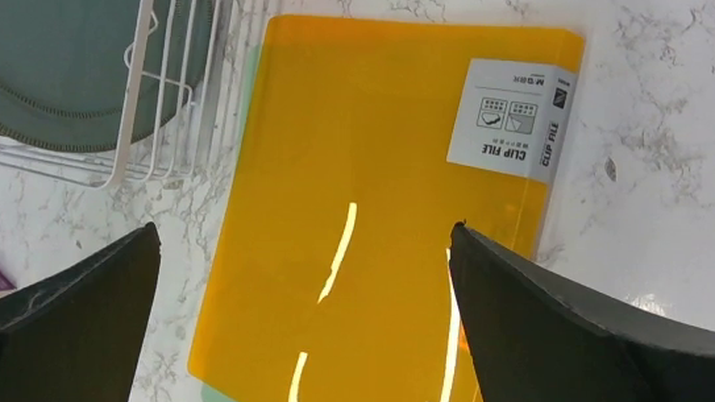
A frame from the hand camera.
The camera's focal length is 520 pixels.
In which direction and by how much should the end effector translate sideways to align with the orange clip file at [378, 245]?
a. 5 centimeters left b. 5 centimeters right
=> b
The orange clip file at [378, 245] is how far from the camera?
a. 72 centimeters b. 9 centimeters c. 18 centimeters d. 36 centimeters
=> d
